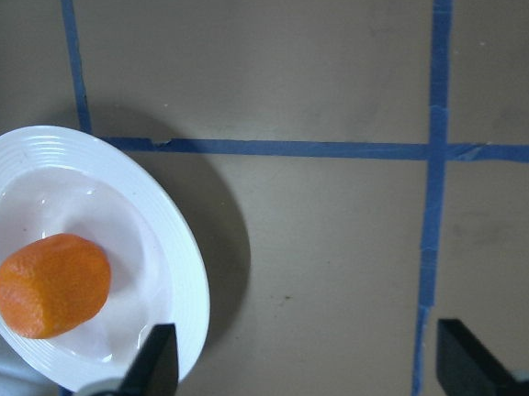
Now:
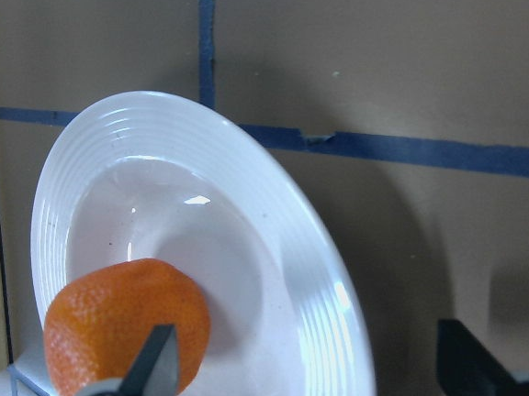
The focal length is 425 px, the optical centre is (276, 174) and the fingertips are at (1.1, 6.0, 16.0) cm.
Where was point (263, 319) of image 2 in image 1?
[145, 257]
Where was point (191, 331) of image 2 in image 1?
[98, 272]
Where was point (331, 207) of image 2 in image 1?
[174, 183]
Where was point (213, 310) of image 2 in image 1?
[111, 258]
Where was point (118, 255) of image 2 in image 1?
[33, 236]
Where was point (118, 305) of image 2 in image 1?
[48, 263]
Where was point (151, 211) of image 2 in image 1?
[54, 202]
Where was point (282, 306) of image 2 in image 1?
[156, 246]
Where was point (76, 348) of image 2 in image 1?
[24, 294]
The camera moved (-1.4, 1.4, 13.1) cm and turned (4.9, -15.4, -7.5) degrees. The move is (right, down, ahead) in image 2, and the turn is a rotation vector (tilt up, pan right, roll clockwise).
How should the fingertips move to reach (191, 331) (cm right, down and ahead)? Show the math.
In image 1: (98, 272)
Lens distortion: small
With the camera's turn undone = (98, 272) rotated by (-4.9, 15.4, 7.5) degrees = (206, 287)
Shift in y = 287 - 331 = -44 px
Pixels from centre = 287 - 174 = 113 px
Depth = (focal length · move down - pixels from centre · move ahead) / shift = (425 · 1.4 - 113 · 13.1) / (-44) = (595 - 1480.3) / (-44) = -885.3 / (-44) = 20.1 cm
Right of the camera = (x - centre x) · depth / focal length = (191 - 276) · 20.1 / 425 = -4.0 cm
Down from the camera = (y - centre y) · depth / focal length = (331 - 174) · 20.1 / 425 = 7.4 cm
Offset = (right, down, depth) - fingertips = (-4.0, 7.4, 20.1) - (1.1, 6.0, 16.0) = (-5.1, 1.4, 4.1) cm
If I closed now, would that point be between the fingertips? no
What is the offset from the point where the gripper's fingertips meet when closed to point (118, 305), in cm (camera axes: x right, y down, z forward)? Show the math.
In image 1: (48, 263)
Lens distortion: small
With the camera's turn undone = (48, 263) rotated by (-4.9, 15.4, 7.5) degrees = (166, 270)
Shift in x = 166 - 118 = 48 px
Pixels from centre = 166 - 276 = -110 px
Depth = (focal length · move right - pixels from centre · move ahead) / shift = (425 · (-1.4) - (-110) · 13.1) / 48 = (-595 - (-1441)) / 48 = 846 / 48 = 17.6 cm
Right of the camera = (x - centre x) · depth / focal length = (118 - 276) · 17.6 / 425 = -6.5 cm
Down from the camera = (y - centre y) · depth / focal length = (305 - 174) · 17.6 / 425 = 5.4 cm
Offset = (right, down, depth) - fingertips = (-6.5, 5.4, 17.6) - (1.1, 6.0, 16.0) = (-7.6, -0.6, 1.6) cm
If I closed now, would that point be between the fingertips? no
